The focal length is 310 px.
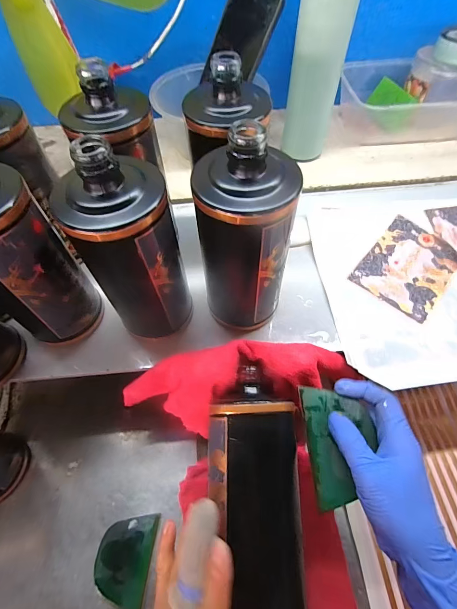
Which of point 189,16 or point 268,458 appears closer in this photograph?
point 268,458

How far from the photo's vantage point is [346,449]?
24.9 centimetres

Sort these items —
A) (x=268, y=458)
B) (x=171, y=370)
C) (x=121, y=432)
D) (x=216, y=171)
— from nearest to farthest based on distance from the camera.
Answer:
(x=216, y=171), (x=268, y=458), (x=171, y=370), (x=121, y=432)

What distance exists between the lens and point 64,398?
421mm

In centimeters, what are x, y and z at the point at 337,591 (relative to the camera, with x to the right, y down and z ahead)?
(10.0, 26.2, 28.4)

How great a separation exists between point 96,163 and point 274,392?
0.247 meters

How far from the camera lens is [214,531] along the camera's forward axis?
0.220 m

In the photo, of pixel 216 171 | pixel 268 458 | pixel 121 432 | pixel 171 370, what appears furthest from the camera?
pixel 121 432

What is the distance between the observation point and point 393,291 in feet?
1.197

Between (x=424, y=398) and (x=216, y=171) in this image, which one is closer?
(x=216, y=171)

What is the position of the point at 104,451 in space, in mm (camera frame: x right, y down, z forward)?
(-155, 183, 390)

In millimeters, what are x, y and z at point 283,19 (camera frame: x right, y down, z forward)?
(79, -411, 450)

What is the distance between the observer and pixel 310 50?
37.3cm

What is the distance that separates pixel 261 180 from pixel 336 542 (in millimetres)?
338

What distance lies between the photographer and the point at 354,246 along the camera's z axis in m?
0.398

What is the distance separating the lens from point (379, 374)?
313mm

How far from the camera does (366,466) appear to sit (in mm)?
239

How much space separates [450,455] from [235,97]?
0.467 m

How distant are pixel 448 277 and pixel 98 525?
49.3 centimetres

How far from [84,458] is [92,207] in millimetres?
322

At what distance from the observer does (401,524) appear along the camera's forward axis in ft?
0.719

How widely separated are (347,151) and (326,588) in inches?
21.83

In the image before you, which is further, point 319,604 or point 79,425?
point 79,425
